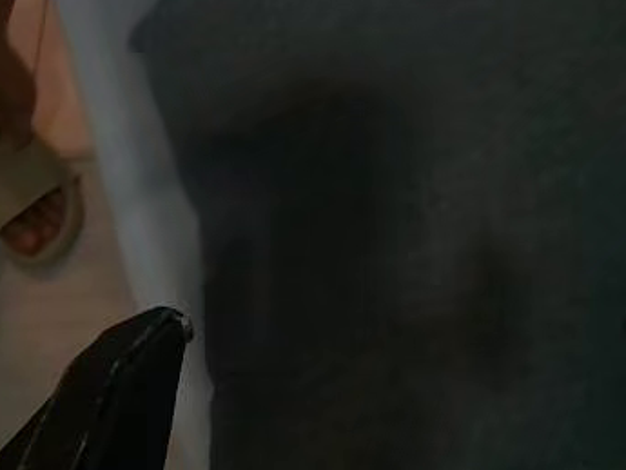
- the point at (x=82, y=66) depth from viewpoint: 269 mm
- dist the pillow at (x=532, y=238) to the point at (x=352, y=454): 84 mm
- depth at the point at (x=487, y=111): 220 mm
- the point at (x=487, y=111)–the point at (x=82, y=66) distance: 146 mm
- closer: the pillow at (x=532, y=238) or the point at (x=146, y=325): the point at (x=146, y=325)
- distance camera to the point at (x=432, y=354): 210 mm
